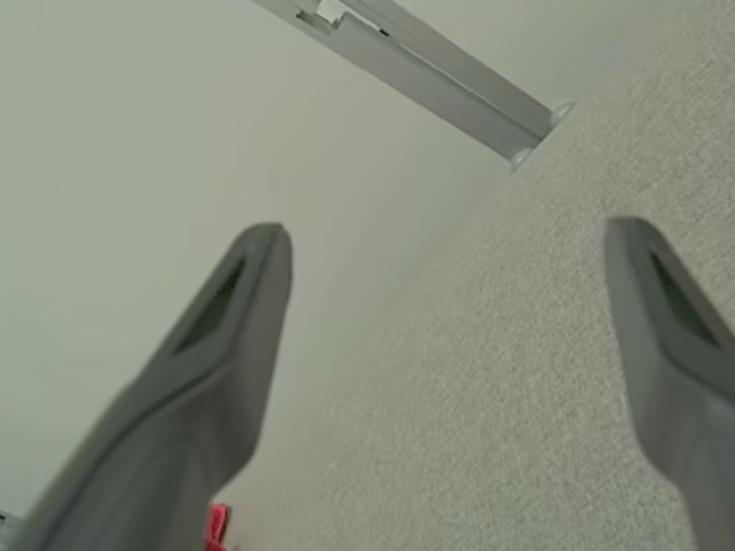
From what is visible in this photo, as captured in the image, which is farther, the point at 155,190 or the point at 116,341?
the point at 116,341

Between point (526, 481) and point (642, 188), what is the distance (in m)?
0.13

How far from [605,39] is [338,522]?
1.663ft

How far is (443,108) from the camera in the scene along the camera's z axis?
782 millimetres

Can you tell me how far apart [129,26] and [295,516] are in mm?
495

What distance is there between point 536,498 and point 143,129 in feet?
2.13

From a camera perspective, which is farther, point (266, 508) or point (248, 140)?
point (248, 140)

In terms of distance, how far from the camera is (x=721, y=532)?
7.3cm

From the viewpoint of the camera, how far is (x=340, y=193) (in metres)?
0.86

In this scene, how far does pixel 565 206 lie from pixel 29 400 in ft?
3.07

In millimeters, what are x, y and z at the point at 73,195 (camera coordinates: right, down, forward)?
(-324, -90, 891)

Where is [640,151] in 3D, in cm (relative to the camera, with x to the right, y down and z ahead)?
(12.3, -5.5, 34.4)

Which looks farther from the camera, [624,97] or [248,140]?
[248,140]

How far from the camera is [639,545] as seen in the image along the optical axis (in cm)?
24.8

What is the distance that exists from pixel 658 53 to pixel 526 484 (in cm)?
22.6

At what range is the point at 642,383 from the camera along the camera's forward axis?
0.09 metres

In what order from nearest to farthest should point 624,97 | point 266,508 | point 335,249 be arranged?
point 624,97
point 266,508
point 335,249

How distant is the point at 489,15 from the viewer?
71.3 cm

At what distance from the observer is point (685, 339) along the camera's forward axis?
86mm

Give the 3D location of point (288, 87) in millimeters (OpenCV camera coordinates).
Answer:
(-78, -188, 781)

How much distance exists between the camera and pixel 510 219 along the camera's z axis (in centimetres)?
44.3

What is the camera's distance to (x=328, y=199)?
866 mm

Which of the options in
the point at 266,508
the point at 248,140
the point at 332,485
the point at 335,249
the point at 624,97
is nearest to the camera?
the point at 624,97
